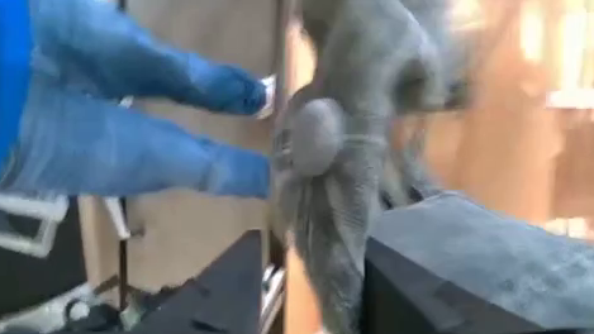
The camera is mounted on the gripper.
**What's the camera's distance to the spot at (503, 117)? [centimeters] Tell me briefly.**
Estimated at 25.6 cm.

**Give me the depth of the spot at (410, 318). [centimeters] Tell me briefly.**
Estimated at 6.9 cm.

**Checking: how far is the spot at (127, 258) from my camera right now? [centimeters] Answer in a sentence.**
That's 192.6 cm.

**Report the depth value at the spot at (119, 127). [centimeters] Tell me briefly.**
Approximately 78.7 cm.

